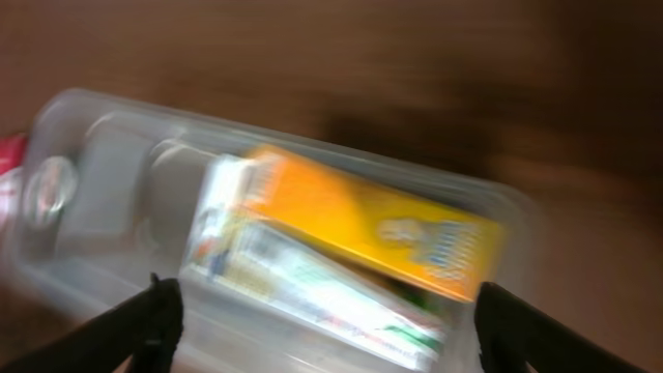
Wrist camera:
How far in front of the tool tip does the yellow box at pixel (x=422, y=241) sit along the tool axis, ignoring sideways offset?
69mm ahead.

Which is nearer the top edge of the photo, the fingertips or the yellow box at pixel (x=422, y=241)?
The yellow box at pixel (x=422, y=241) is nearer the top of the photo than the fingertips.

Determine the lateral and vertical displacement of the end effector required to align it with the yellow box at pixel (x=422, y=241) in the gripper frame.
Move the gripper 46mm to the right and 24mm down.

